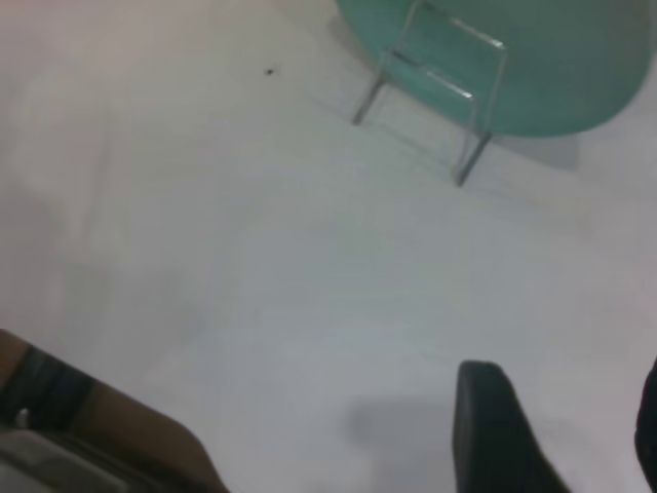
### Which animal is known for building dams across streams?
The beaver is known for building dams across streams.

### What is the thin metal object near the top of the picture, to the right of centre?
It is a small wire rack or stand.

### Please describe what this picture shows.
The picture shows a pale surface with a green, rounded, plate-like item by a wire rack at the top, a brown object with a dark band at the lower left, and dark gripper fingers at the lower right.

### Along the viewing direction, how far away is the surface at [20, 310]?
0.415 m

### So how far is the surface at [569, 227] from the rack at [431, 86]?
0.134 m

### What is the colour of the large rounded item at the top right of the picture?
The item is green.

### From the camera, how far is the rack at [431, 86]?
0.436 m

